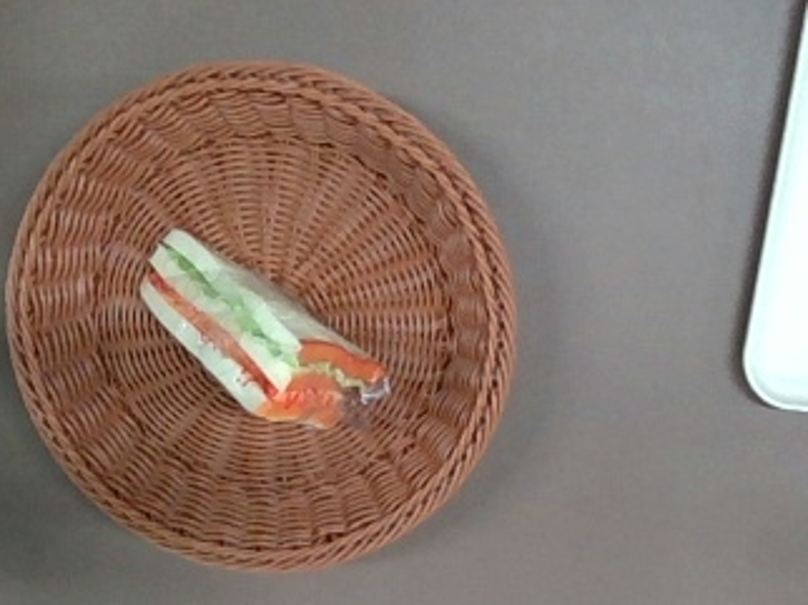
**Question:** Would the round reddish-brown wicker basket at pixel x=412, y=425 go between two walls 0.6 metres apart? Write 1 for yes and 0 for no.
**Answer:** 1

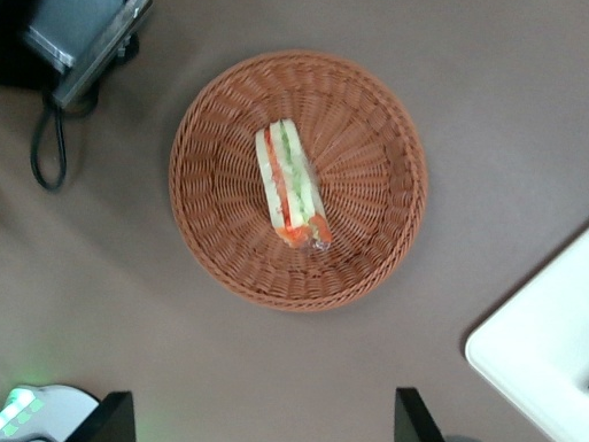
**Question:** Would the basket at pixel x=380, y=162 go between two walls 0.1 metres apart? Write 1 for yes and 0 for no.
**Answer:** 0

